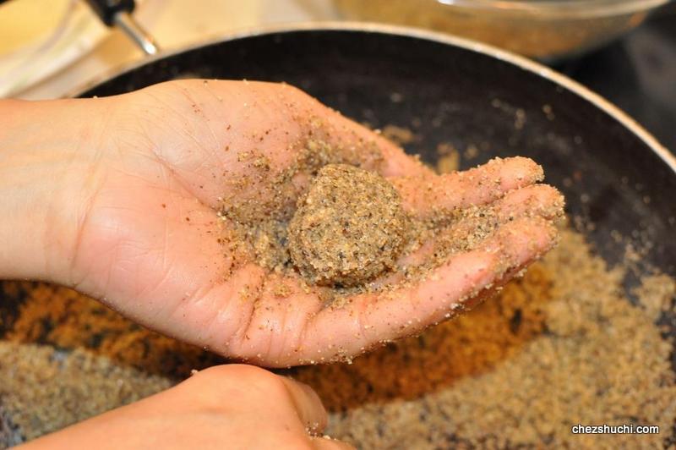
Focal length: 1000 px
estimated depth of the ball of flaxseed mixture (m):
0.313
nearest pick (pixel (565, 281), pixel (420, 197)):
pixel (420, 197)
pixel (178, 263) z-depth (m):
0.304
